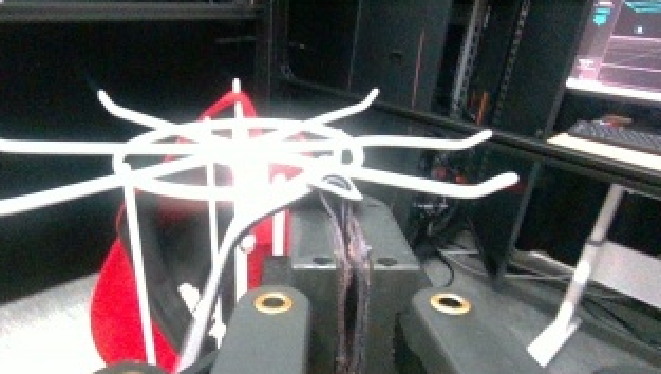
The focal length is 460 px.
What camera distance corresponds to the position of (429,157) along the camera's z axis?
1.77 m

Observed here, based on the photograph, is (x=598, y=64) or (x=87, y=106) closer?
(x=87, y=106)

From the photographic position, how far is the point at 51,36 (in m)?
1.06

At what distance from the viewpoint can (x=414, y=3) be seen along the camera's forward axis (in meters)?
1.41

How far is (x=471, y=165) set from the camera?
203.8 centimetres

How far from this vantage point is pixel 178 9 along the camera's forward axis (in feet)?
3.81

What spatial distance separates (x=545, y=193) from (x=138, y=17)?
171.3 cm

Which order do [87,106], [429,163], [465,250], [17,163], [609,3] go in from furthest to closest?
[465,250], [429,163], [609,3], [87,106], [17,163]

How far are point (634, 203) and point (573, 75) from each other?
544mm

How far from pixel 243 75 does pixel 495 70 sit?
3.288 feet

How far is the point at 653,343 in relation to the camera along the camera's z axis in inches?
65.92

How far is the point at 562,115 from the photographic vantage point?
145.6cm

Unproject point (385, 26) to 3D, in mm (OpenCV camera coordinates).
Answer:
(168, -501, 1484)

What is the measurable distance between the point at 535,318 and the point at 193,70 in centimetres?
147.2

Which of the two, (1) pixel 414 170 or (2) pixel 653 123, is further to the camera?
(1) pixel 414 170

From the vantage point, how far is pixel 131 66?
48.06 inches

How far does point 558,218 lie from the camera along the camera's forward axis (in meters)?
2.01

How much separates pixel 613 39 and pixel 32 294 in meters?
1.77

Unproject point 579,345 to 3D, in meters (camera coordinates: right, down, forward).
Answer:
(0.850, 0.545, 1.621)

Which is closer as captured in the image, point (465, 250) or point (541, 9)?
point (541, 9)

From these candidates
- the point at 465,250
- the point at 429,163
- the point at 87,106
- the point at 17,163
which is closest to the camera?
the point at 17,163

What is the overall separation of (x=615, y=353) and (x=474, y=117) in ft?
3.29

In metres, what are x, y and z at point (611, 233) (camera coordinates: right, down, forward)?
(0.986, 0.167, 1.702)
